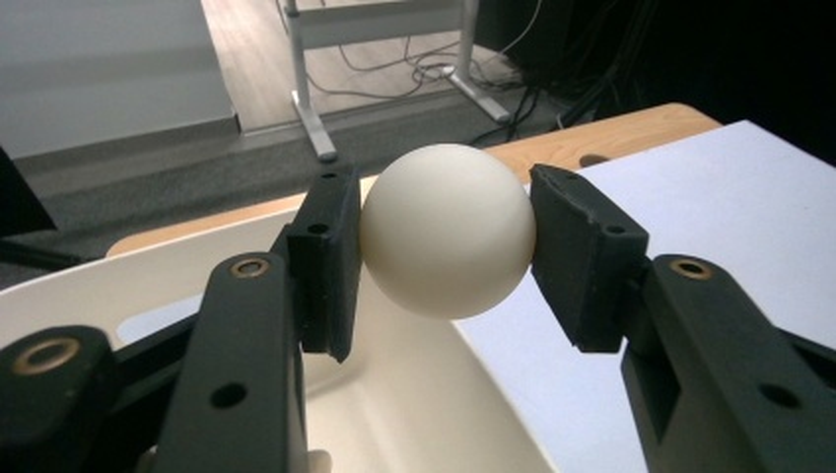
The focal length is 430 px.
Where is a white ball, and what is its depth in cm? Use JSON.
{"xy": [448, 213], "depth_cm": 10.3}
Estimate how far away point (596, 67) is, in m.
1.751
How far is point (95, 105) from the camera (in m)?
1.487
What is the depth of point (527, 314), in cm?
35.0
